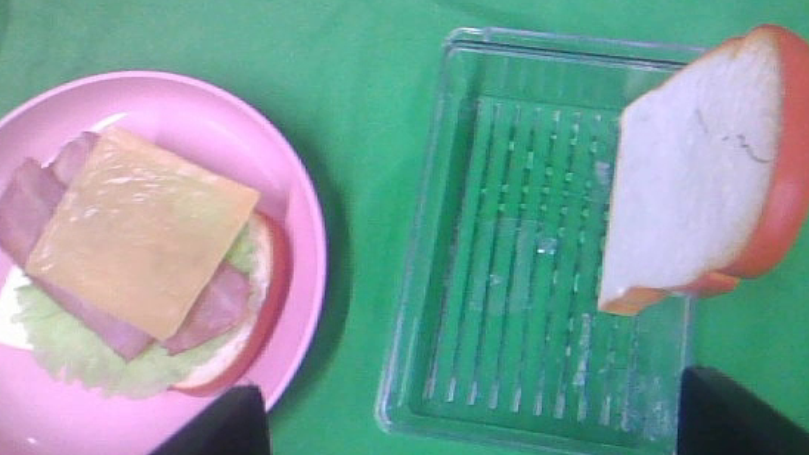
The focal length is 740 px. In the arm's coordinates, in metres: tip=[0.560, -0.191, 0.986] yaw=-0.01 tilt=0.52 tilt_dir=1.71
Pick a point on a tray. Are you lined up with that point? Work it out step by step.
Tray: pixel (507, 358)
Spot straight below the gripper: (492, 374)
Gap right in the image ≈ 0.007 m
Gap up in the image ≈ 0.008 m
Image right, in the arm's axes = (cos(yaw), sin(yaw)) = (cos(-0.01), sin(-0.01)) = (1.000, -0.010)
Image up, in the arm's axes = (-sin(yaw), cos(yaw)) = (0.010, 1.000)
Move = gap right × image right + gap up × image up = 0.007 × (1.000, -0.010) + 0.008 × (0.010, 1.000) = (0.007, 0.008) m
Target = tip + move = (0.560, -0.191) + (0.007, 0.008) = (0.567, -0.183) m
Length of the move = √(0.007² + 0.008²) = 0.011 m
Lined up (within 0.02 m)? 0.011 < 0.02, so yes
